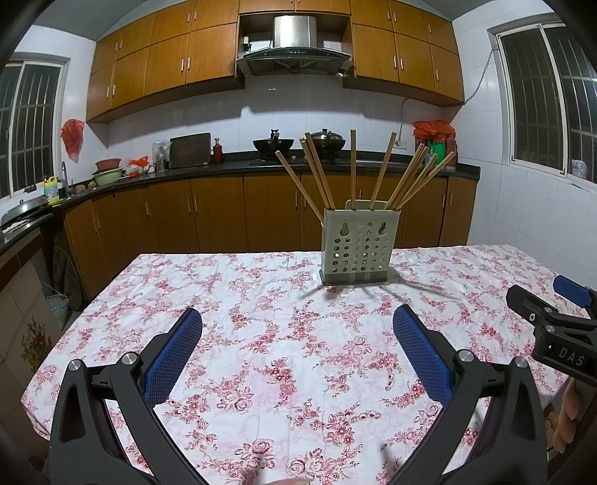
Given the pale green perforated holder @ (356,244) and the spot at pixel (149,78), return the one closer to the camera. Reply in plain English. Of the spot at pixel (149,78) and the pale green perforated holder @ (356,244), the one nearer the lens is the pale green perforated holder @ (356,244).
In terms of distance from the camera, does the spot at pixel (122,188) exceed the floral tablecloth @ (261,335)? Yes
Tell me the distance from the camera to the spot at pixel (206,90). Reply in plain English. From the viewpoint of this photo, the spot at pixel (206,90) is 1.57 meters away.
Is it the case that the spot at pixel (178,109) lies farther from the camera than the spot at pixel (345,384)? Yes
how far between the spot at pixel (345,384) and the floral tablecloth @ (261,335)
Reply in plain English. The distance separating the spot at pixel (345,384) and the floral tablecloth @ (261,335) is roughly 0.13 meters.
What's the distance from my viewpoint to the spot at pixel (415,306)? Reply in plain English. The scene depth at the spot at pixel (415,306) is 0.35 meters.
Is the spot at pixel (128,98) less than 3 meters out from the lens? Yes
